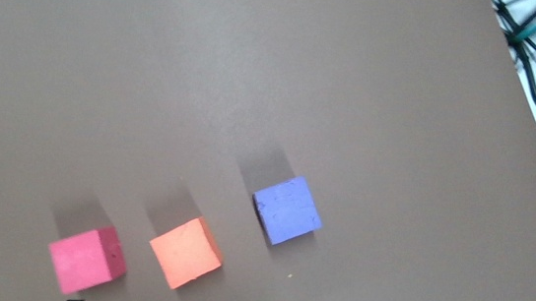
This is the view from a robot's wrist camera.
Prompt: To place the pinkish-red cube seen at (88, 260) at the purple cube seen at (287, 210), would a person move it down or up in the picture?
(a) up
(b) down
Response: (a) up

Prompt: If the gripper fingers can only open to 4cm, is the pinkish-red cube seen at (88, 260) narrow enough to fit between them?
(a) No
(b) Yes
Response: (a) No

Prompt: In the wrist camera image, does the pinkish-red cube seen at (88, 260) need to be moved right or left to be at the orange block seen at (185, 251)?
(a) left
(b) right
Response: (b) right

